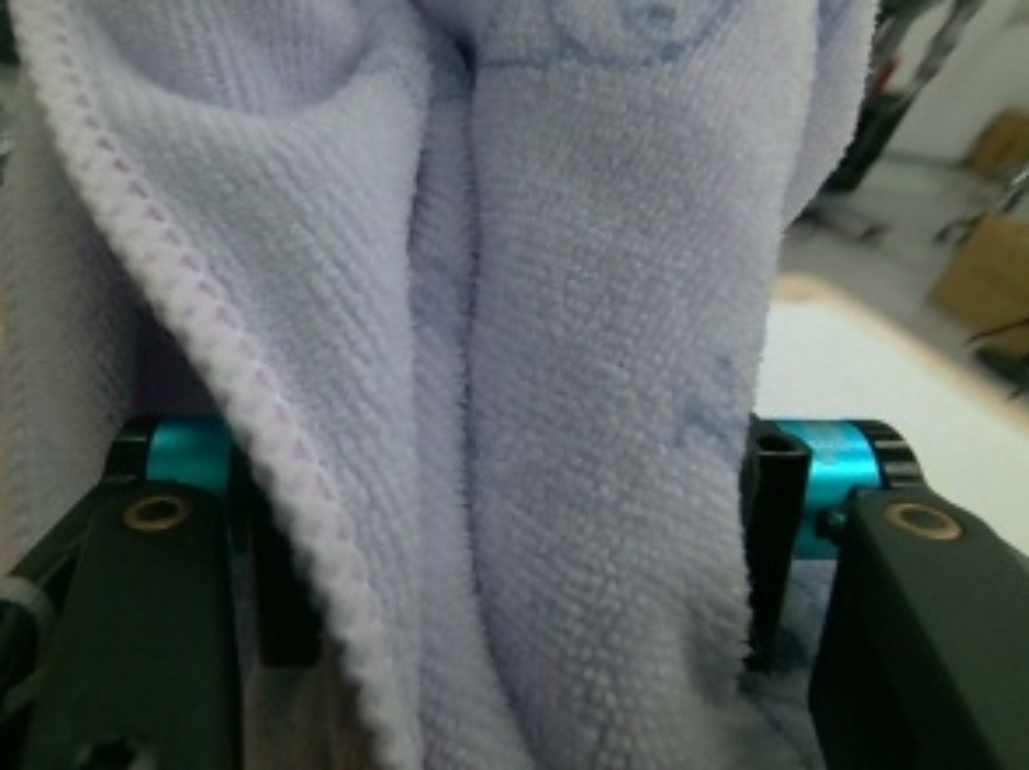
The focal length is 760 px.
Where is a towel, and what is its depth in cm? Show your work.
Position in the image: (418, 166)
Edge pixels: (5, 350), (757, 350)
Size in pixels = 757 - 5 = 752 px
Actual size ~ 8.3 cm
Depth = focal length * actual size / size in pixels = 760 * 8.3 / 752 = 8.4 cm
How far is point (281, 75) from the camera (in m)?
0.079
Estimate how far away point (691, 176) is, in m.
0.073
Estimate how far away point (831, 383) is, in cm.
55.5
